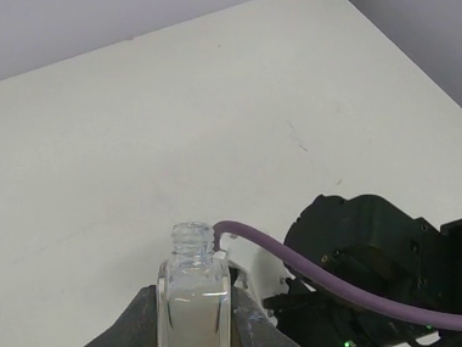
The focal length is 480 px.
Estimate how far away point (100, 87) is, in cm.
65.2
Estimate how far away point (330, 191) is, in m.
0.63
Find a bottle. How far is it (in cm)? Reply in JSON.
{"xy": [193, 278], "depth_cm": 12.9}
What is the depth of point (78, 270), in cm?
52.6
